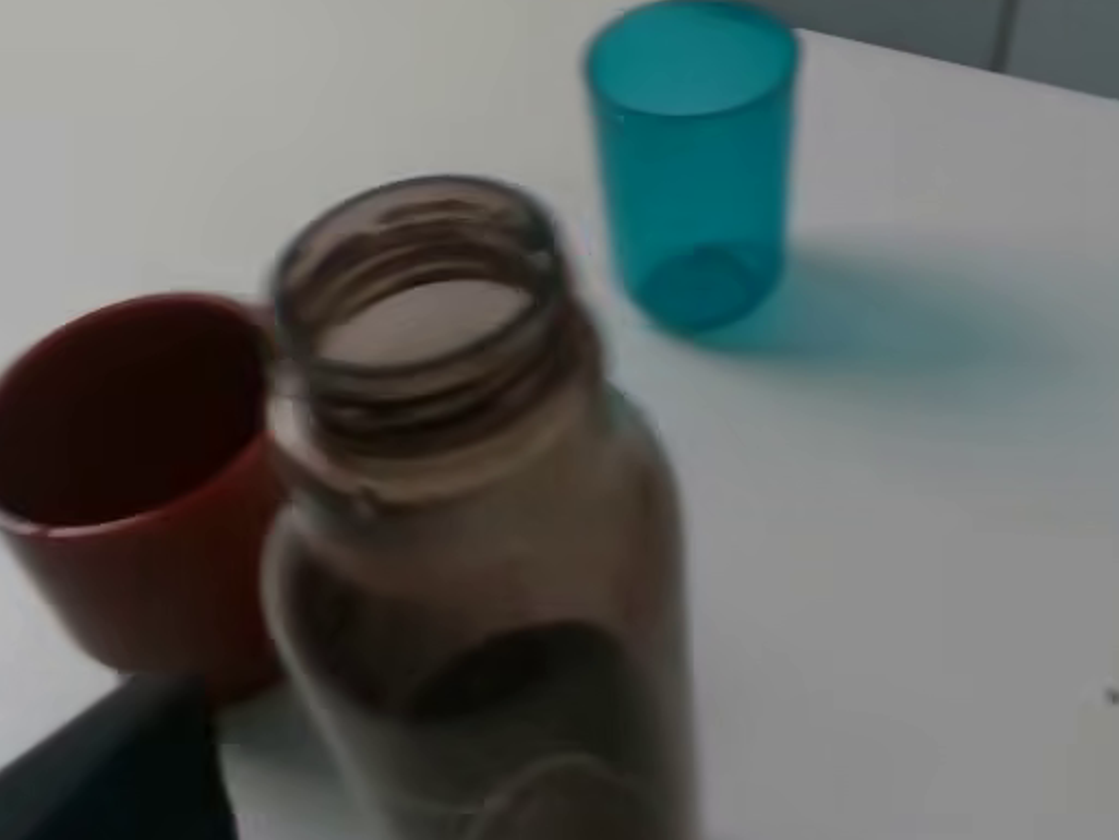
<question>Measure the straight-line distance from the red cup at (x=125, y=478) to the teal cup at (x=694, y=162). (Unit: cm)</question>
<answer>18</answer>
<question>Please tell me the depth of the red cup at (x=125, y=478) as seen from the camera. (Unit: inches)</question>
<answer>14</answer>
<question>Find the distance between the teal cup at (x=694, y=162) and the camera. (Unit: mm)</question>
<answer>405</answer>
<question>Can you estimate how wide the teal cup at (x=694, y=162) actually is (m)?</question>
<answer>0.06</answer>
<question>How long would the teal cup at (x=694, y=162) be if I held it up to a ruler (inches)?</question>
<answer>4</answer>
